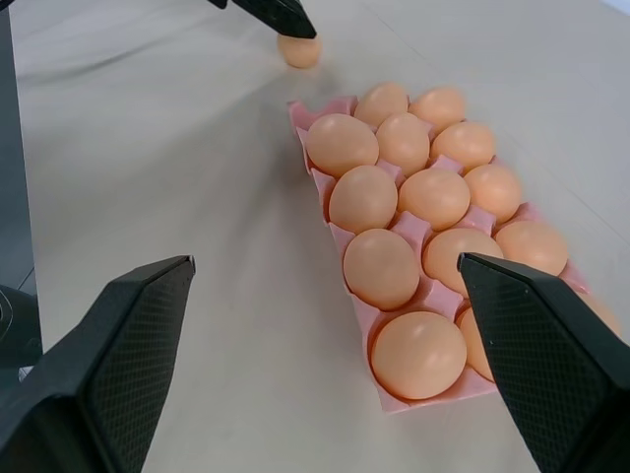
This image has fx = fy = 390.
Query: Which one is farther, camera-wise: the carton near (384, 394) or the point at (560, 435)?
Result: carton near (384, 394)
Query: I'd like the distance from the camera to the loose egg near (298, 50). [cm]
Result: 35.9
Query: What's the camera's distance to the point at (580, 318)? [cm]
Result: 6.5
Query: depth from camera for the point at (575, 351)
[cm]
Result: 6.1
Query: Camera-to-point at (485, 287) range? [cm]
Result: 8.8
